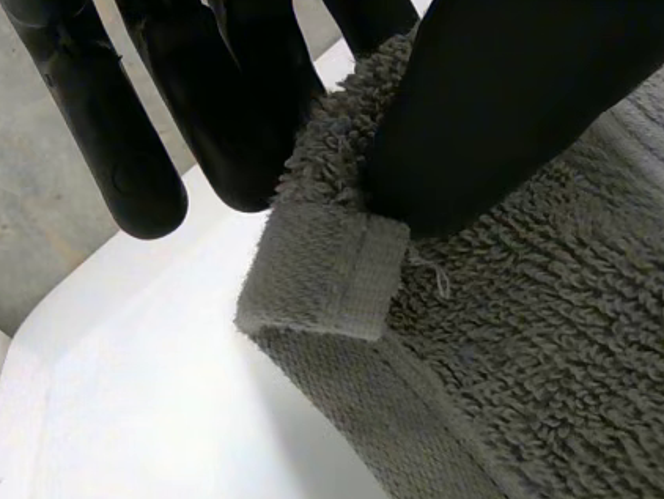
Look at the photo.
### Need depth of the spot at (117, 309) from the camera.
40.4 centimeters.

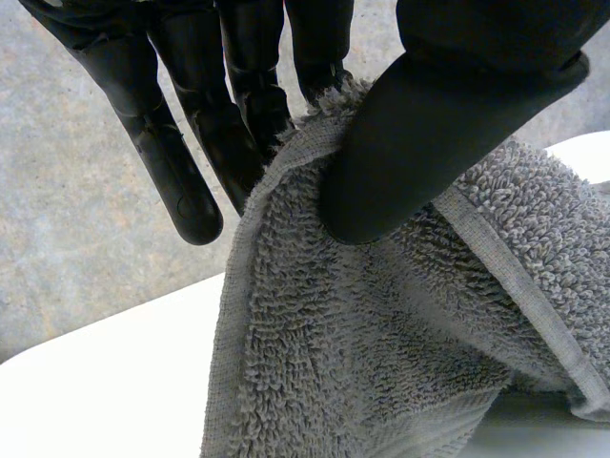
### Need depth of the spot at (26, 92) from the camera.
52.5 centimeters.

